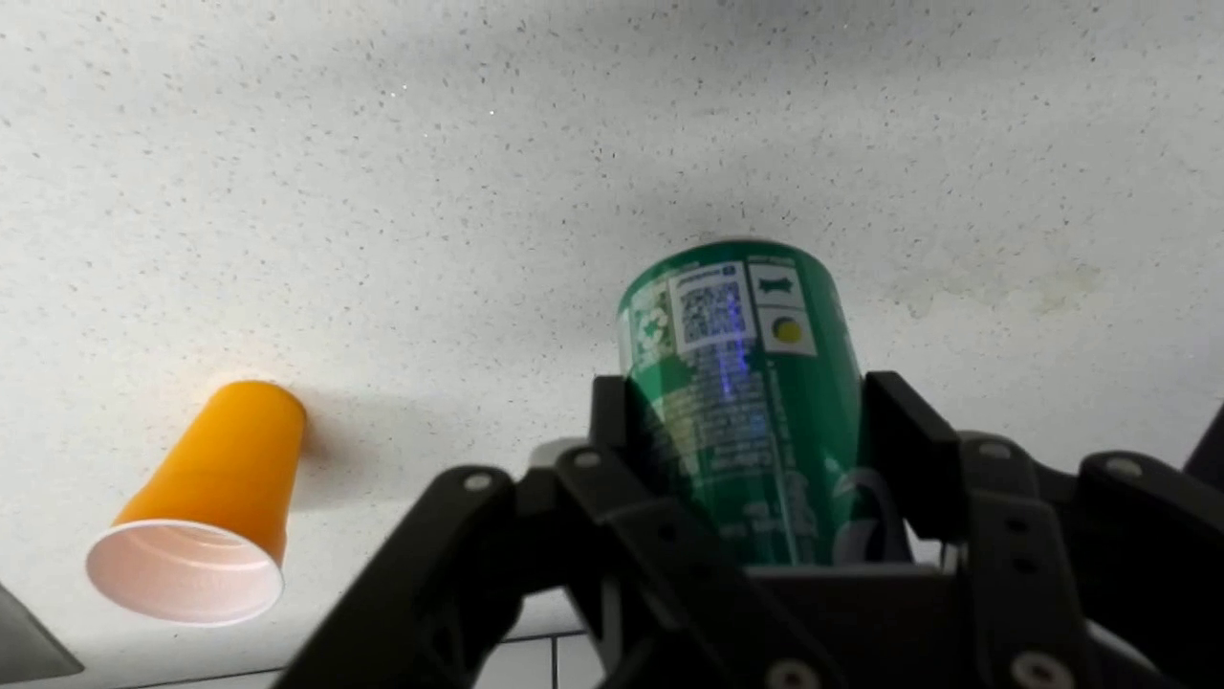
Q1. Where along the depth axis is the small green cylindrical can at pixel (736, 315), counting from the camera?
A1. About 15.1 cm from the camera.

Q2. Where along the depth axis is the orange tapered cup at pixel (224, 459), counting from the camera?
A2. It's 37.0 cm away.

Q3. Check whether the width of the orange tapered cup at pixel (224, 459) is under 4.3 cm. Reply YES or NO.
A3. NO

